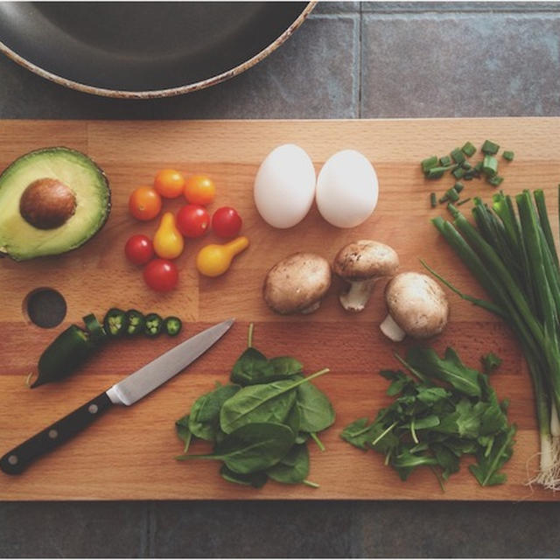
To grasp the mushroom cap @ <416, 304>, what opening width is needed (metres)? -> 0.049 metres
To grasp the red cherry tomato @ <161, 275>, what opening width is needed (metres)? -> 0.025 metres
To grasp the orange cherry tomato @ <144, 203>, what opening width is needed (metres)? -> 0.022 metres
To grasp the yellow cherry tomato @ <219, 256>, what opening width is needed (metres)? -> 0.021 metres
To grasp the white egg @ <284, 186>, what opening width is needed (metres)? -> 0.041 metres
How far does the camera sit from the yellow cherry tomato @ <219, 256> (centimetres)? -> 70.6 centimetres
